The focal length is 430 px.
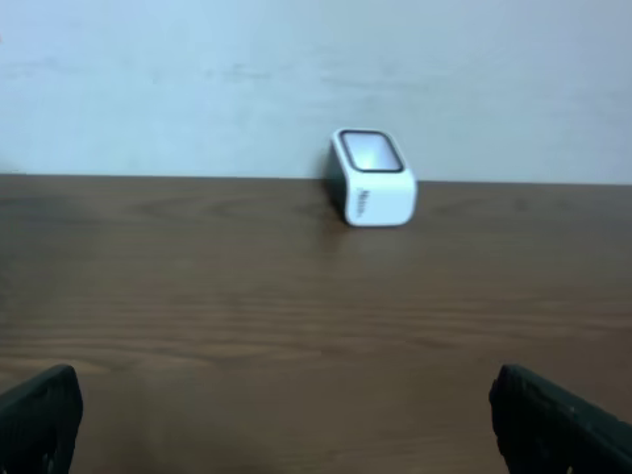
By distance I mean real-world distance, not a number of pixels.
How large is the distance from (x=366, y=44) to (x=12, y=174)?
503mm

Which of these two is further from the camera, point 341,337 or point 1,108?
point 1,108

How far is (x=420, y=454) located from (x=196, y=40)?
1.634ft

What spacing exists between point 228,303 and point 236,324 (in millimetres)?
29

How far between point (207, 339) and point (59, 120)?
1.251ft

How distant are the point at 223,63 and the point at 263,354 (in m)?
0.38

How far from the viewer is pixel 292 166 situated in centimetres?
63.2

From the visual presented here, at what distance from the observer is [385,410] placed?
0.988 feet

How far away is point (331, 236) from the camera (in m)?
0.51

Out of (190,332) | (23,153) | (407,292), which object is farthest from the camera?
(23,153)

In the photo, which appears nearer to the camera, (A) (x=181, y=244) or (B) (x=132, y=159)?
(A) (x=181, y=244)

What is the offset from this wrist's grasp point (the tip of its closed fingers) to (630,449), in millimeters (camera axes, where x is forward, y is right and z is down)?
(-30, 53, -3)

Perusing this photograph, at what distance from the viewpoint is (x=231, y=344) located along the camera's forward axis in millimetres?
334

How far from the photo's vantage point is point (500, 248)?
1.755ft

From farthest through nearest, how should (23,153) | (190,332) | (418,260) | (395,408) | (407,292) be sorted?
1. (23,153)
2. (418,260)
3. (407,292)
4. (190,332)
5. (395,408)

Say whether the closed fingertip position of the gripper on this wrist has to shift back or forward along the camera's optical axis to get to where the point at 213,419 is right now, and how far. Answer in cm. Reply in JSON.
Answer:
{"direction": "forward", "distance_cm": 17.9}

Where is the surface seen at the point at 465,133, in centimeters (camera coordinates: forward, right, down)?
(67.8, 22.9, -15.9)

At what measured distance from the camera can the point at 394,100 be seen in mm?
621

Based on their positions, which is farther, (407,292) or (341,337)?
(407,292)

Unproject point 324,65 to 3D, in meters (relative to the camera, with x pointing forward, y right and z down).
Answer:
(0.571, 0.011, -0.228)

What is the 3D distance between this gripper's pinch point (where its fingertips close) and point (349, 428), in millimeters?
213

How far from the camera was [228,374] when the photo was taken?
12.10 inches

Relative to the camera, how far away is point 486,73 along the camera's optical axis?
0.64m

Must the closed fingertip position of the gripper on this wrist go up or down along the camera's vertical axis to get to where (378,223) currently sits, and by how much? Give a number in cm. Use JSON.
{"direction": "up", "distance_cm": 5.1}

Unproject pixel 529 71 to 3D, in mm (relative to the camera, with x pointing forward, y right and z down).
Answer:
(652, 314, -243)

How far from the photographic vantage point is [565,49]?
0.65 m

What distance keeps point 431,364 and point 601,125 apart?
0.61 m
